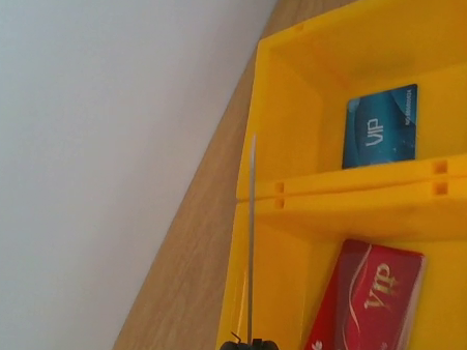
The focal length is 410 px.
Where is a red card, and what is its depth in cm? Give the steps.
Position in the image: (366, 314)
Edges: (320, 307), (410, 328)
Apparent span = √((410 − 320)² + (328 − 307)²) = 92 px
True span ≈ 5.7 cm
Depth = focal length × true span ÷ apparent span = 410 × 5.7 ÷ 92 = 25.4 cm
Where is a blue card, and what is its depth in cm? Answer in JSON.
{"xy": [381, 127], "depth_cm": 28.9}
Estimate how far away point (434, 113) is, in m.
0.27
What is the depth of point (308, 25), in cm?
26.0
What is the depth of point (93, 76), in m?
0.33
